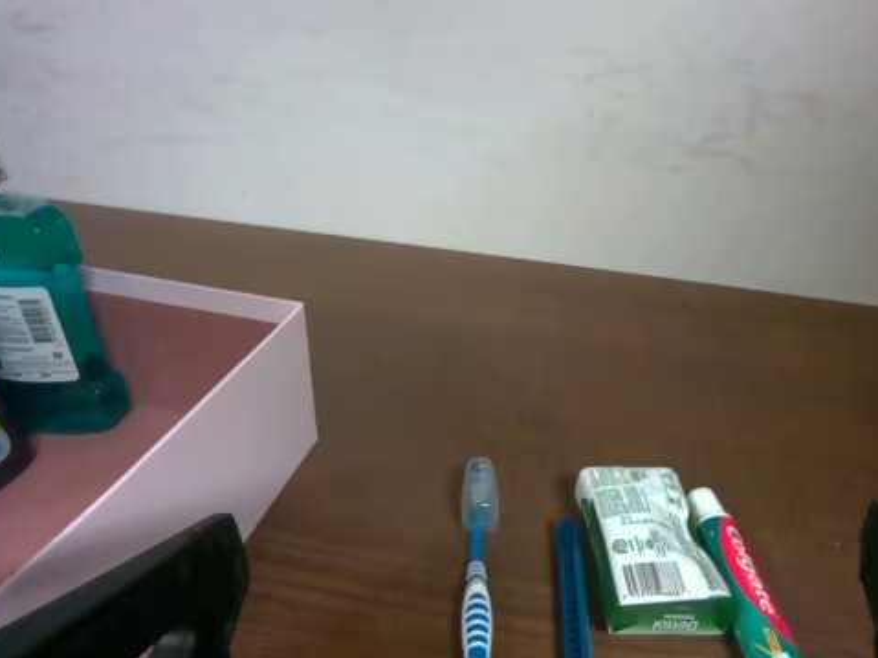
> Suppose you drive the end effector forward by 15cm. Would you still come up short of the teal bottle @ column 15, row 255? Write 1 for yes and 0 for no.
1
> Depth of the blue comb @ column 569, row 559 from the viewer?
28.8cm
> How far does the toothbrush @ column 481, row 492 sit from the gripper fingertips?
21.7cm
> How much do the fingers need to go left or right to get in line with the toothpaste tube @ column 761, row 629?
right: 9.9cm
> Work out how much the end effector should move sideways and vertically to point at the blue comb @ column 569, row 559.
right: 1.8cm, then down: 15.1cm
